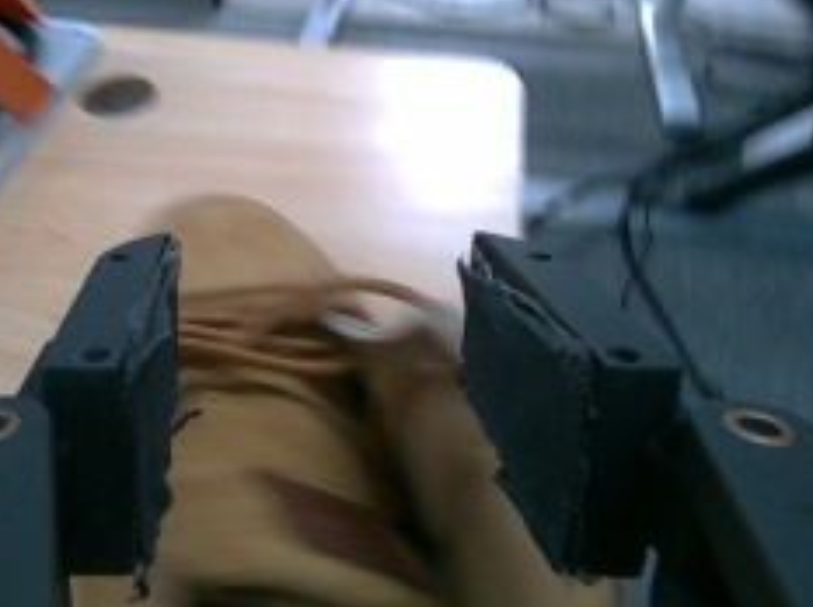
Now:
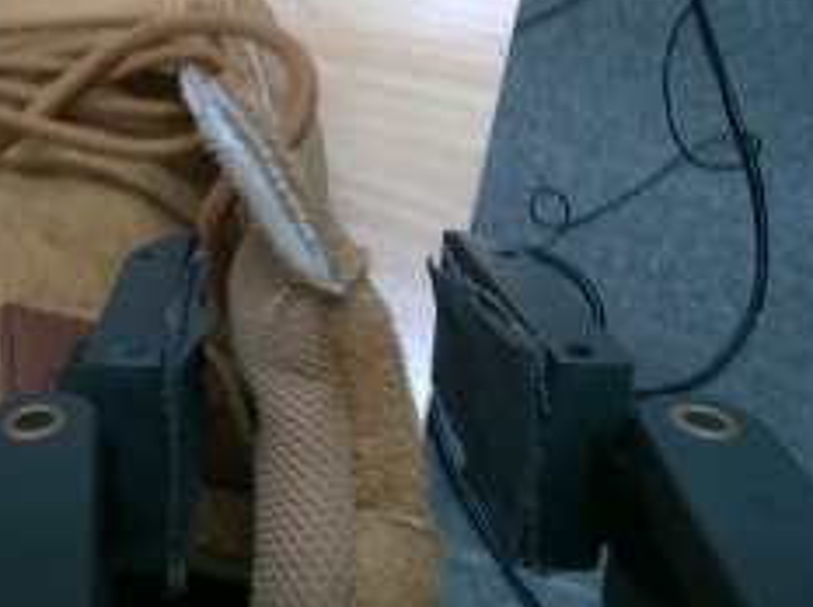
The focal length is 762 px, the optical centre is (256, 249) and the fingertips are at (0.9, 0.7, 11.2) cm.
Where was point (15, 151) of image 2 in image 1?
[223, 375]
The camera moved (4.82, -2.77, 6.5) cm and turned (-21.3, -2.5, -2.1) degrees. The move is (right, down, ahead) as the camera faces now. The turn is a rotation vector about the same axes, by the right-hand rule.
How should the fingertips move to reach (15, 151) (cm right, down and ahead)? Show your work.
Match in image 1: (223, 375)
Lens distortion: small
With the camera's turn undone = (223, 375) rotated by (21.3, 2.5, 2.1) degrees = (257, 88)
Disparity in x = 257 - 15 = 242 px
Pixels from centre = 257 - 256 = 1 px
Depth = (focal length * move right - pixels from centre * move ahead) / disparity = (762 * 4.82 - 1 * 6.5) / 242 = (3672.84 - 6.5) / 242 = 3666.34 / 242 = 15.2 cm
Right of the camera = (x - centre x) * depth / focal length = (15 - 256) * 15.2 / 762 = -4.8 cm
Down from the camera = (y - centre y) * depth / focal length = (151 - 249) * 15.2 / 762 = -2.0 cm
From the fingertips = (right, down, depth) - fingertips = (-4.8, -2.0, 15.2) - (0.9, 0.7, 11.2) = (-5.7, -2.7, 4.0) cm
If I closed now, would that point be between the fingertips? no
